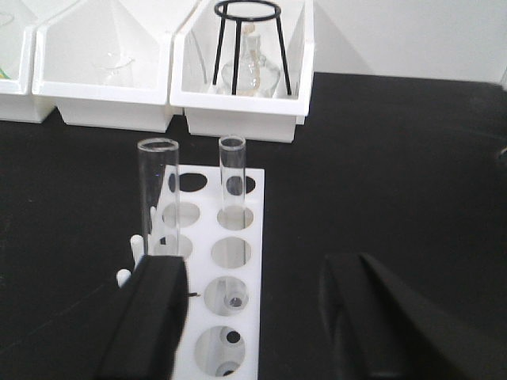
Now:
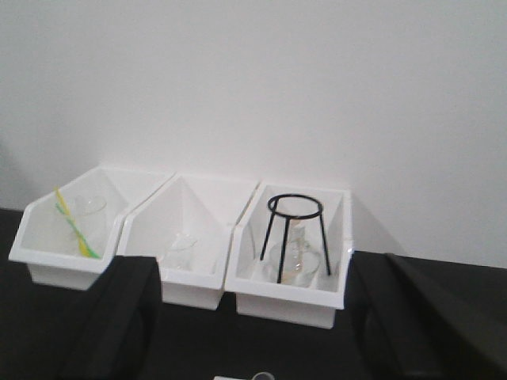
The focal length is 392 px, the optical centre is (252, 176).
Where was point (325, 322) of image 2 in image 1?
[286, 135]
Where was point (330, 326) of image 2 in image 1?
[291, 140]
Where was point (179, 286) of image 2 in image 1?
[116, 105]
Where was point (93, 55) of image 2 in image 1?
out of view
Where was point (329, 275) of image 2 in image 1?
[289, 95]
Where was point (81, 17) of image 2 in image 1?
out of view
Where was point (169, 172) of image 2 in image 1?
out of view
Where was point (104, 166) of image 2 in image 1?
out of view
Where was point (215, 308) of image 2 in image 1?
[164, 130]
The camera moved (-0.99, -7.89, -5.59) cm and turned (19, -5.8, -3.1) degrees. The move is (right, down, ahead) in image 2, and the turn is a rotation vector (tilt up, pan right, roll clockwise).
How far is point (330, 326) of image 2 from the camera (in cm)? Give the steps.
Same point in image 1: (291, 140)
Lens distortion: small
Corrected for the turn = (291, 140) rotated by (-19, 5.8, 3.1) degrees = (332, 276)
Parallax in y = 276 − 326 = -50 px
Pixels from centre = 276 − 176 = 100 px
Depth = (focal length × move down − pixels from centre × move ahead) ÷ parallax = (392 × (-7.89) − 100 × (-5.59)) ÷ (-50) = (-3092.88 − (-559)) ÷ (-50) = -2533.88 ÷ (-50) = 50.7 cm
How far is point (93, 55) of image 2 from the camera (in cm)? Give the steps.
Same point in image 1: out of view, so can't triangulate
Depth ≈ 67.3 cm
